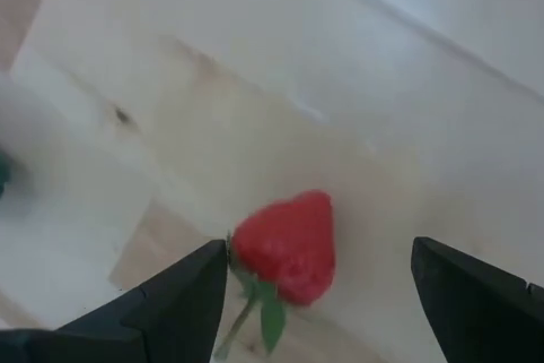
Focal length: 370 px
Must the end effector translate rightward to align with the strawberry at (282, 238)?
no
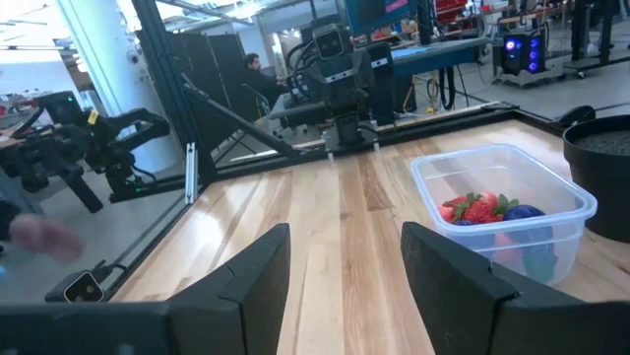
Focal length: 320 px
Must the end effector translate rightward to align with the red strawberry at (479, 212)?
yes
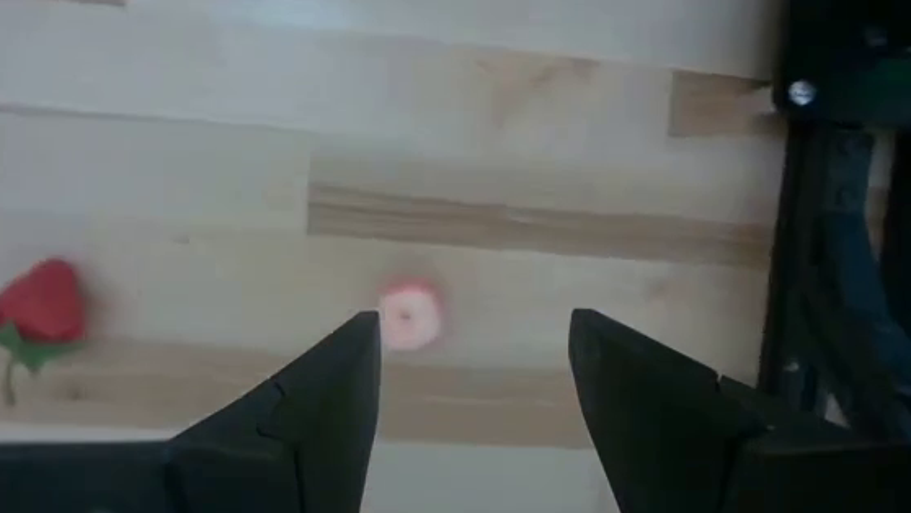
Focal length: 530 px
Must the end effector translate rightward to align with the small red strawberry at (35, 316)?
no
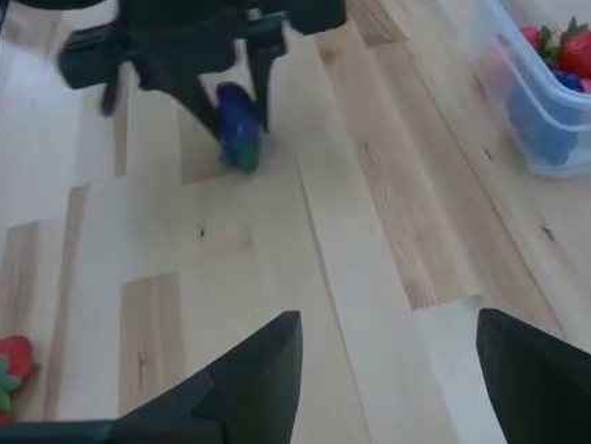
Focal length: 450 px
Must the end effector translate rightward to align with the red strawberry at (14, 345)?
no
